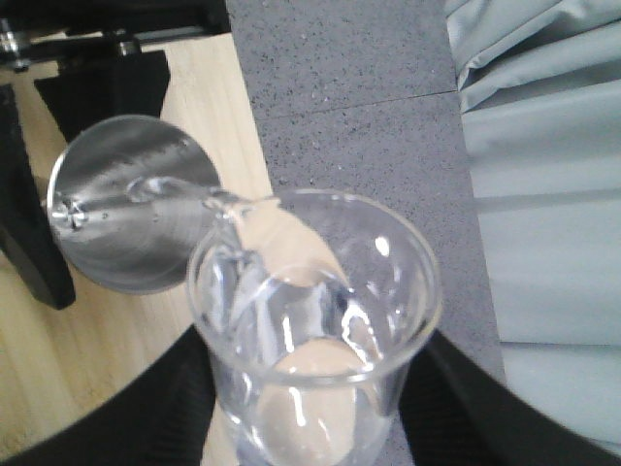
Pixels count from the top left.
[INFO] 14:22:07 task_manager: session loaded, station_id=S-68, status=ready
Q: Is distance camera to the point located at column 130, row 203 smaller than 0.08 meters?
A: No.
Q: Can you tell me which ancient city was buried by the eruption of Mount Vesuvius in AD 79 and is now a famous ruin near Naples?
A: Pompeii
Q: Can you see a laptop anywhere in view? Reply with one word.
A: No
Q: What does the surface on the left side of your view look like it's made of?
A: Light-coloured wood
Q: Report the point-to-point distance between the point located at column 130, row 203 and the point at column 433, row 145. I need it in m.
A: 0.439 meters.
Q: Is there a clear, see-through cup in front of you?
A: Yes, there is a clear cup in front of me.
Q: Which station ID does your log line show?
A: The station ID in the log is S-68.
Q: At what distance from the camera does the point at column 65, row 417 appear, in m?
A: 0.231 meters.
